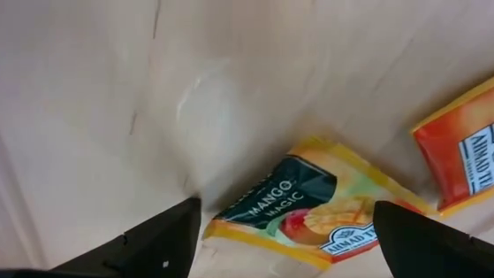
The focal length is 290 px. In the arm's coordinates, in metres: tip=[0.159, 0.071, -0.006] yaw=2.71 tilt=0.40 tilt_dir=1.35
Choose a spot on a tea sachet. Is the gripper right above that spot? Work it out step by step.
Tea sachet: pixel (300, 212)
Where the gripper would land: (288, 208)
Gap right in the image ≈ 0.005 m
Gap up in the image ≈ -0.004 m
Image right, in the arm's axes = (cos(yaw), sin(yaw)) = (cos(2.71), sin(2.71)) = (-0.908, 0.418)
Image up, in the arm's axes = (-sin(yaw), cos(yaw)) = (-0.418, -0.908)
Move = gap right × image right + gap up × image up = 0.005 × (-0.908, 0.418) + (-0.004) × (-0.418, -0.908) = (-0.003, 0.006) m
Goal = tip + move = (0.159, 0.071) + (-0.003, 0.006) = (0.156, 0.077) m
Distance to move = √((-0.003)² + 0.006²) = 0.007 m
Lined up (within 0.02 m)? 0.007 < 0.02, so yes
